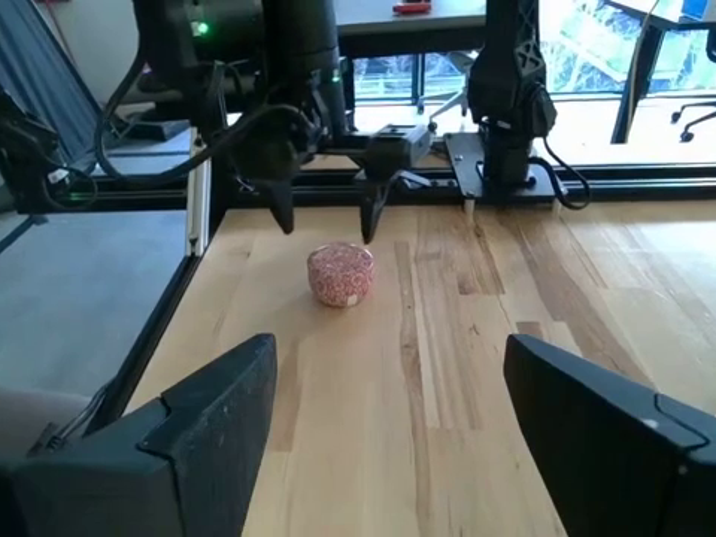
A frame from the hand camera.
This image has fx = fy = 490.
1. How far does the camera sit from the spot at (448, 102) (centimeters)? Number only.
329.1
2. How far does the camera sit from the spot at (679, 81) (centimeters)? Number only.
315.1
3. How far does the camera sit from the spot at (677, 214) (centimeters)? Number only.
57.4
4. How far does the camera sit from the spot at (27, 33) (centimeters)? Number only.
247.6
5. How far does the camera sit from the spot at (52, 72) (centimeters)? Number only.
266.5
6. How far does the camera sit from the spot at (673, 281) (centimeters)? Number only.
47.2
